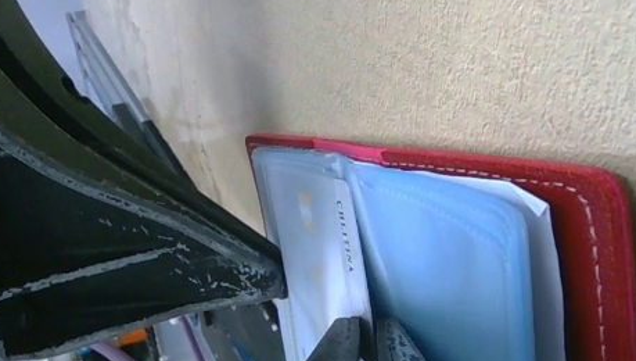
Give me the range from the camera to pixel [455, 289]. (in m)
0.107 meters.
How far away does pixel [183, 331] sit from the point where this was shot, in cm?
51.6 centimeters.
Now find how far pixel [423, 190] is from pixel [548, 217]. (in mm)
30 millimeters.
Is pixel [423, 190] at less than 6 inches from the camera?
Yes.
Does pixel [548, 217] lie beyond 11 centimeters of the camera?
No.
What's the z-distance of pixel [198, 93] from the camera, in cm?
27.3 centimeters.
